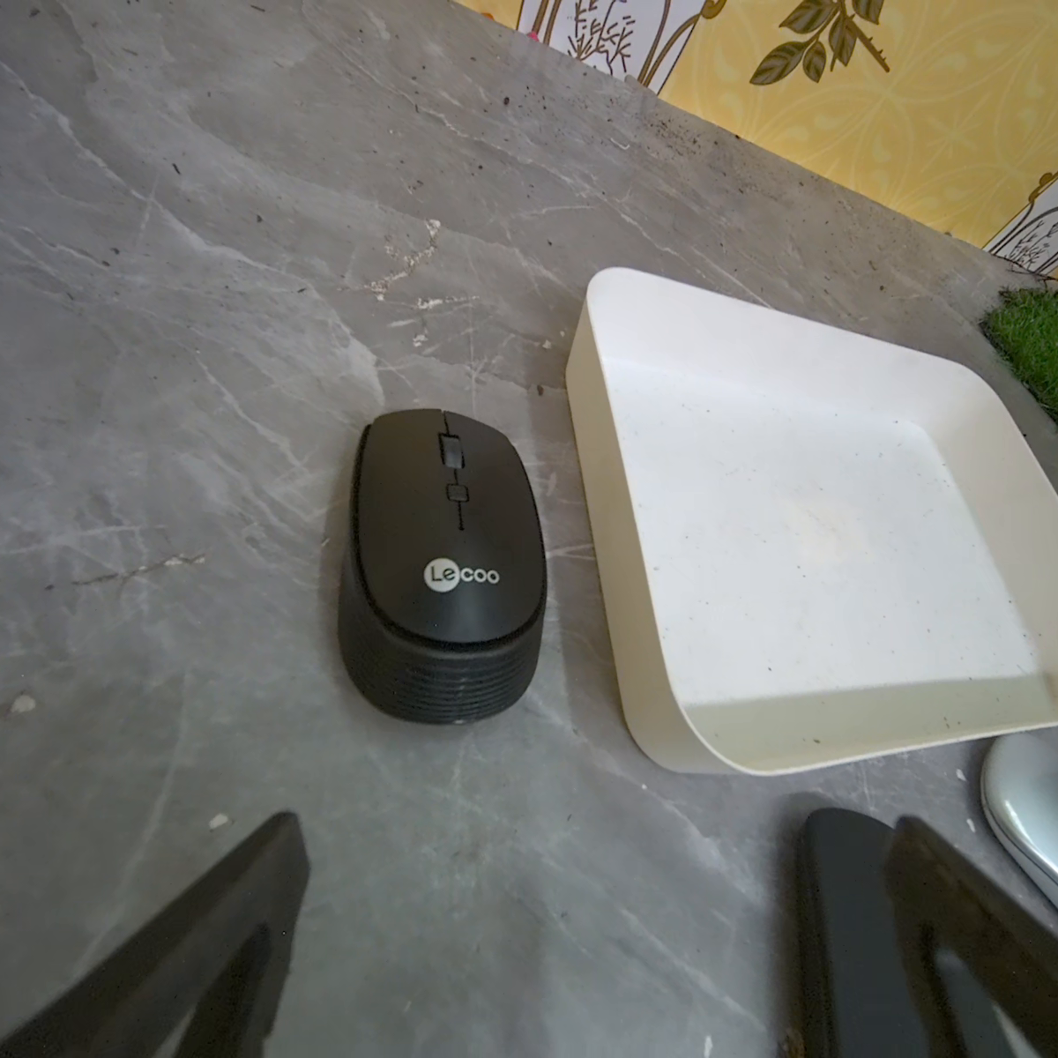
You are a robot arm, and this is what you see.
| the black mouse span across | 0.056 m |
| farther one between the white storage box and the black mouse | The white storage box |
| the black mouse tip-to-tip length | 0.095 m |
